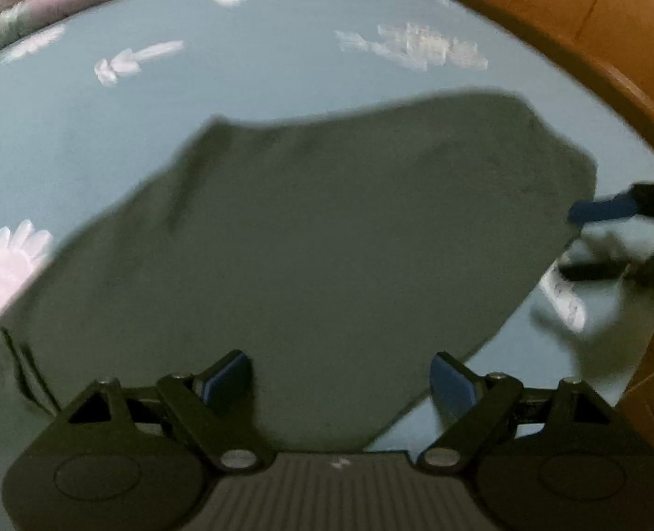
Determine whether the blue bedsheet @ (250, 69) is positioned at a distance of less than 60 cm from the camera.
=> yep
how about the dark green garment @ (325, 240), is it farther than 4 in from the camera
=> yep
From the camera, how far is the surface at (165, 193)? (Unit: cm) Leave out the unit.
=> 18.8
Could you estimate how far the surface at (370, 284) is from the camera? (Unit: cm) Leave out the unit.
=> 18.1
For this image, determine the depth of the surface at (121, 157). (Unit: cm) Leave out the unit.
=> 21.7
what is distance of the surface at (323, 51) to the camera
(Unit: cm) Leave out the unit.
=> 33.2
